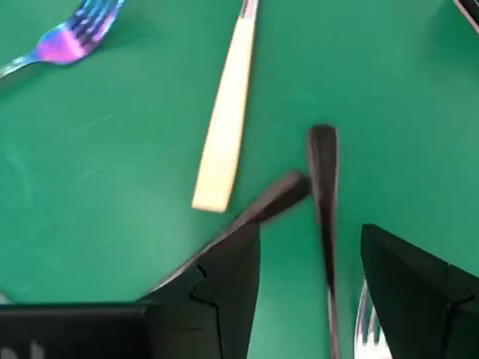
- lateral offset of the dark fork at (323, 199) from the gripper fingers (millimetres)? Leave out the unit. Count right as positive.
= +13
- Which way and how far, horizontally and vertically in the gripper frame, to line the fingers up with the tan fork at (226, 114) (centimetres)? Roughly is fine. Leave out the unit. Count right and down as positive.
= -4, -3
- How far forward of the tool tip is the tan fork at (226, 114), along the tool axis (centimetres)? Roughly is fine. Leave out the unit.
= 8
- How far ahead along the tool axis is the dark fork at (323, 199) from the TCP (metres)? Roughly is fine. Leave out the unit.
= 0.07
